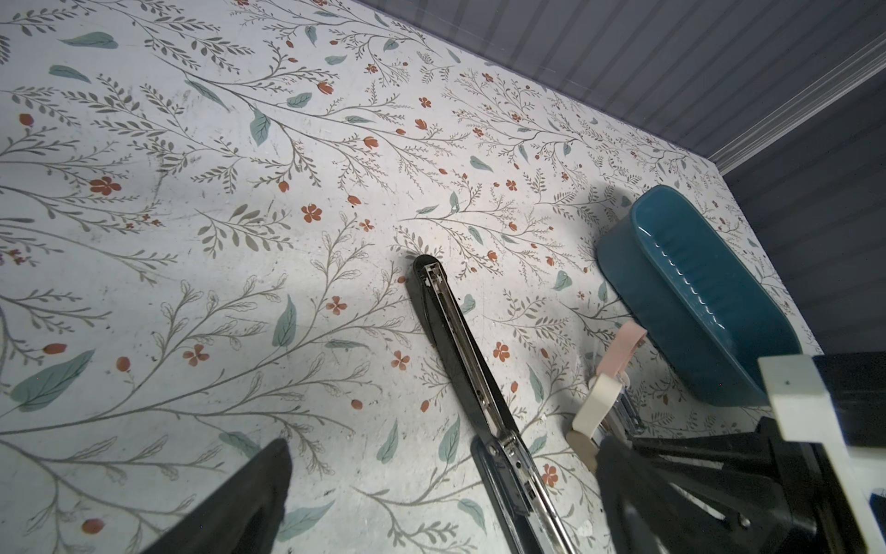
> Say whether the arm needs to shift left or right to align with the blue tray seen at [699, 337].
right
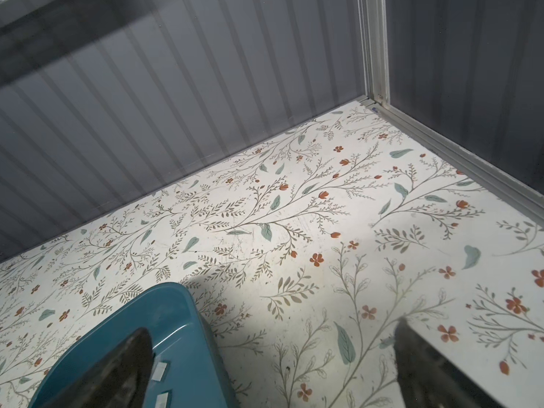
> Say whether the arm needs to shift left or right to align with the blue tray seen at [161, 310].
left
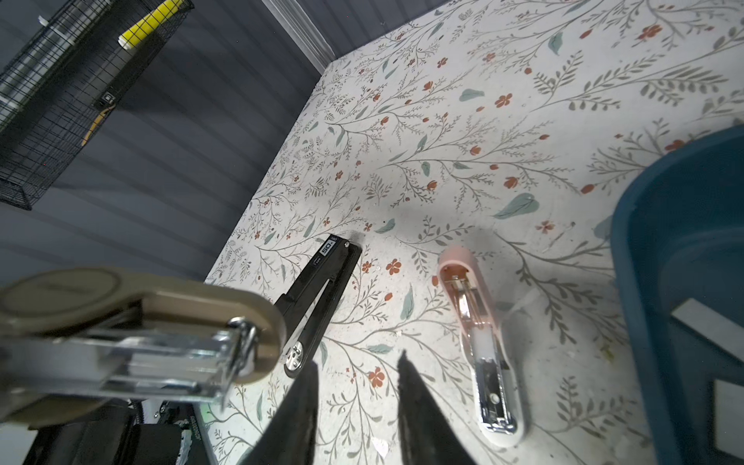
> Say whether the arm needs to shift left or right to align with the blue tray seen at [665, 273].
right
